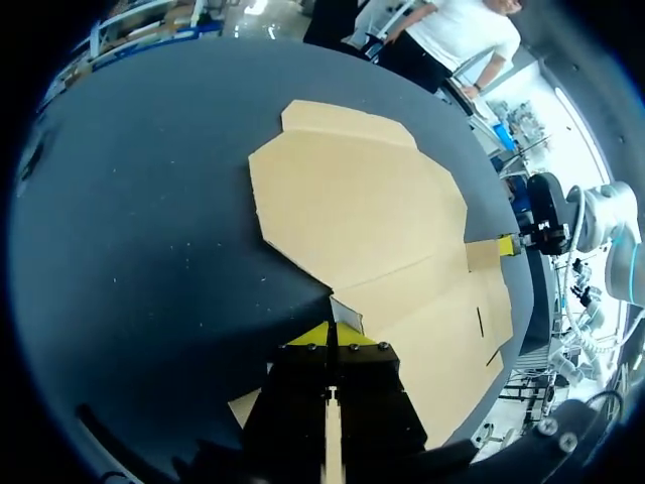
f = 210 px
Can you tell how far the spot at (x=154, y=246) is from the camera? about 9.7 cm
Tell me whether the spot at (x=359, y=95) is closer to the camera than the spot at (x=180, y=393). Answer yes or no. no
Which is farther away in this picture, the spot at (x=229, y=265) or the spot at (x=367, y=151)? the spot at (x=367, y=151)
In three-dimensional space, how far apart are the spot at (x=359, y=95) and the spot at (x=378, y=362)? about 30.9 cm
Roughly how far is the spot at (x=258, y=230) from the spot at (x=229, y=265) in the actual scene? about 3.0 cm
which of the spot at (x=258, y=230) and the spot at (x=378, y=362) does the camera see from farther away the spot at (x=258, y=230)
